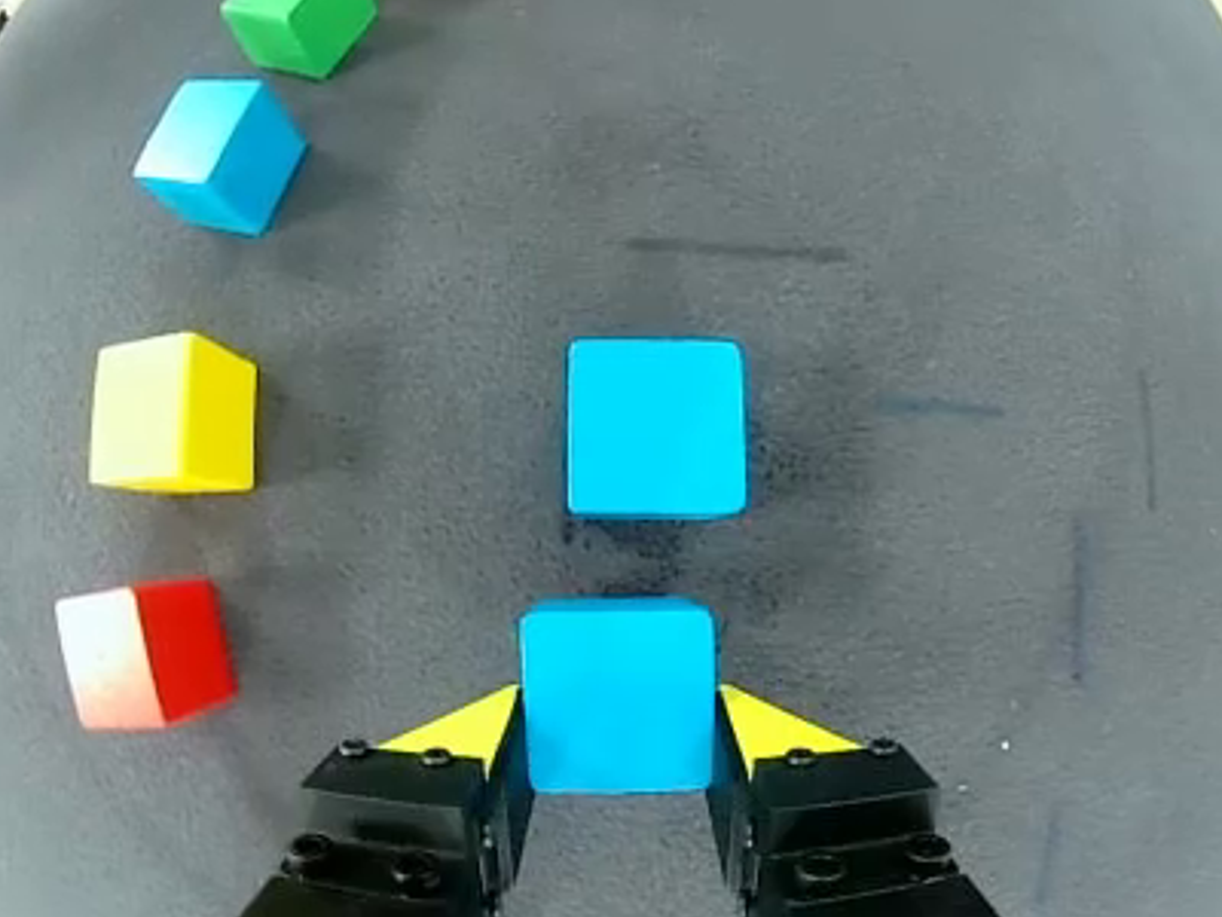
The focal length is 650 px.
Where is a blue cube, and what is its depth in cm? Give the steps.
Pixel: (618, 673)
Edge pixels: (523, 696), (713, 696)
Apparent span = 713 − 523 = 190 px
Physical span ≈ 2.8 cm
Depth = focal length × physical span ÷ apparent span = 650 × 2.8 ÷ 190 = 9.6 cm
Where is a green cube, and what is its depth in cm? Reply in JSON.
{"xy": [300, 10], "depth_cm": 12.2}
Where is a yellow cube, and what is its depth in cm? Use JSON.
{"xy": [172, 392], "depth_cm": 10.3}
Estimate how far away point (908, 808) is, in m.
0.06
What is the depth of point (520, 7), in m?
0.15
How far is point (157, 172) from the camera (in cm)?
11.0
